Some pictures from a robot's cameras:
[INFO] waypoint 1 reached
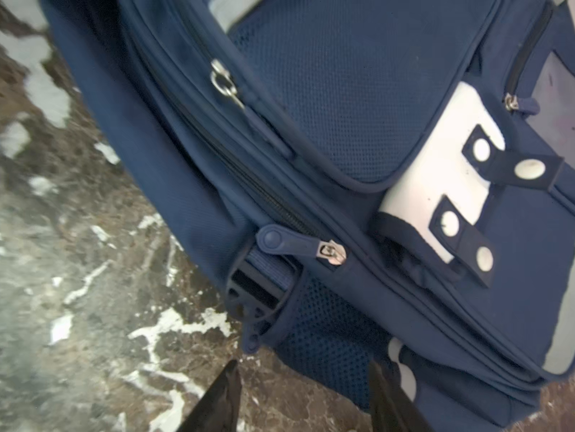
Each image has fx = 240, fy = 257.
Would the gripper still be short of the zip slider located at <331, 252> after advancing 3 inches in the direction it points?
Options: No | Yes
No
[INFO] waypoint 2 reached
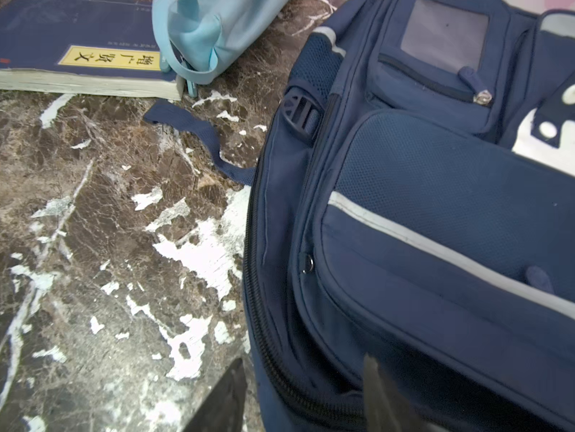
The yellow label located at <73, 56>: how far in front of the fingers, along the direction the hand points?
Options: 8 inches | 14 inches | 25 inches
8 inches
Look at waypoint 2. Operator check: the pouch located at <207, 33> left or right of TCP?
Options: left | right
left
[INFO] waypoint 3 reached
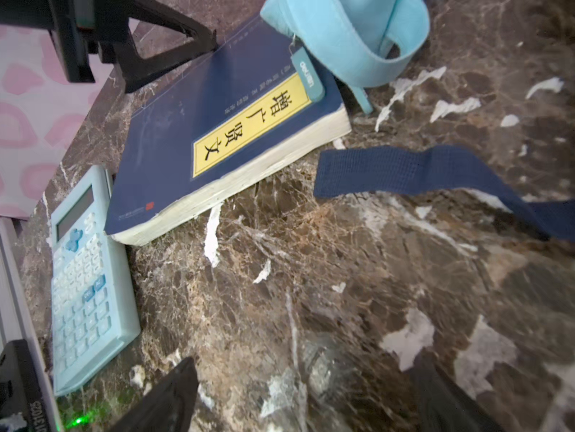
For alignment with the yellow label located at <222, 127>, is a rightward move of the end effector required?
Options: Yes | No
No
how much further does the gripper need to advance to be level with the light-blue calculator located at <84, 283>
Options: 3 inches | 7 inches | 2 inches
3 inches
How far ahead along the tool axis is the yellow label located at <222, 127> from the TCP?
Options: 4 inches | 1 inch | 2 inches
4 inches
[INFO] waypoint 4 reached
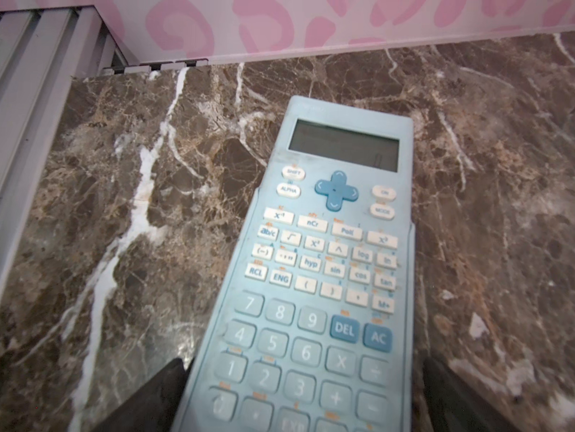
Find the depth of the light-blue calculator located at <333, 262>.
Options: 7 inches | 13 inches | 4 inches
4 inches
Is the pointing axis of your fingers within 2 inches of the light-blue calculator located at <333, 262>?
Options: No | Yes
Yes
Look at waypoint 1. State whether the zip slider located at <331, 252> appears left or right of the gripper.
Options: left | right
right
